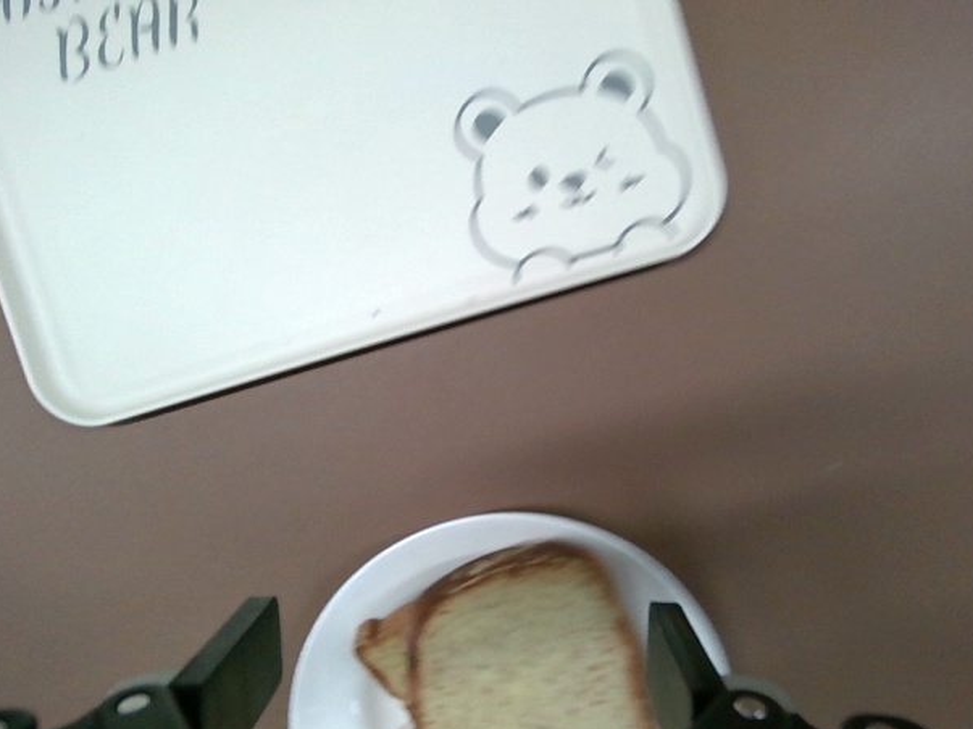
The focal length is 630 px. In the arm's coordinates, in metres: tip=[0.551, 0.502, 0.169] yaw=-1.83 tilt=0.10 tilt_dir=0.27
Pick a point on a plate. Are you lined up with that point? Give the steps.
Plate: pixel (347, 726)
Where the gripper would land: (505, 489)
Gap right in the image ≈ -0.082 m
Gap up in the image ≈ -0.118 m
Image right, in the arm's axes = (cos(yaw), sin(yaw)) = (cos(-1.83), sin(-1.83)) = (-0.256, -0.967)
Image up, in the arm's axes = (-sin(yaw), cos(yaw)) = (0.967, -0.256)
Move = gap right × image right + gap up × image up = -0.082 × (-0.256, -0.967) + (-0.118) × (0.967, -0.256) = (-0.093, 0.110) m
Goal = tip + move = (0.551, 0.502) + (-0.093, 0.110) = (0.458, 0.612) m
Distance to move = √((-0.093)² + 0.110²) = 0.144 m
Lined up (within 0.02 m)? 0.144 ≥ 0.02, so no
